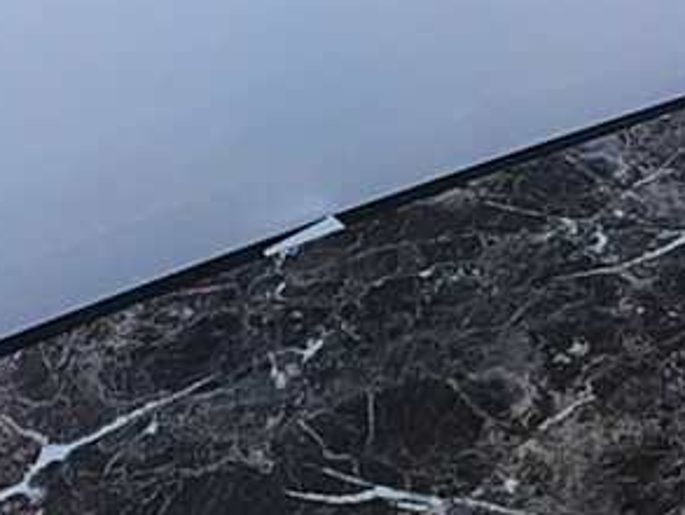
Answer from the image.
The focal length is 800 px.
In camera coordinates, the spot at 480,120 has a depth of 61.5 centimetres.
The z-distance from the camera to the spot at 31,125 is 43.5 centimetres.
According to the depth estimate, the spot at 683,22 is 67.0 centimetres from the camera.
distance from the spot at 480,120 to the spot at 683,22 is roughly 23.8 centimetres
